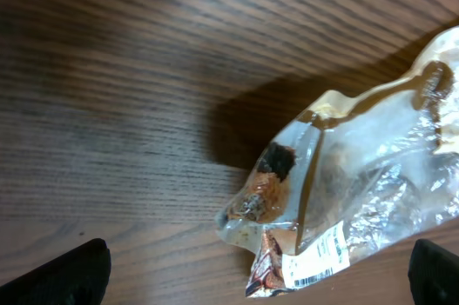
> If someone looks at a mirrored copy of this photo, which side, right or left, should they search for the barcode at [305, 281]?
left
> Suppose a robot drags the barcode at [305, 281] a little to the right. Relative to the image, is that away from the centre or toward the centre?
away from the centre
